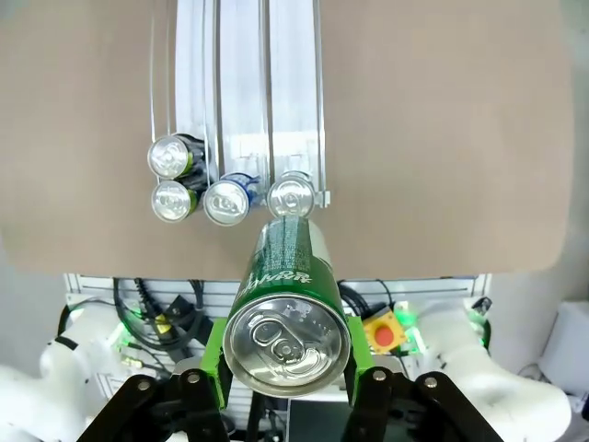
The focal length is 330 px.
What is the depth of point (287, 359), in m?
0.114
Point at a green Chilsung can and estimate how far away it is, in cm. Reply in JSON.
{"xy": [287, 344], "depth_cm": 11.4}
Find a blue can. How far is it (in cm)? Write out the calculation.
Position in the image: (230, 197)
Edges: (214, 182), (249, 209)
Apparent span = √((249 - 214)² + (209 - 182)²) = 44 px
Real span ≈ 4.9 cm
Distance from the camera = focal length × real span / apparent span = 330 × 4.9 / 44 = 36.8 cm
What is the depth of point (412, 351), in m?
0.666
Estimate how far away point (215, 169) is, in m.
0.483
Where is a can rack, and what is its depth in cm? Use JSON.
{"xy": [242, 59], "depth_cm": 44.4}
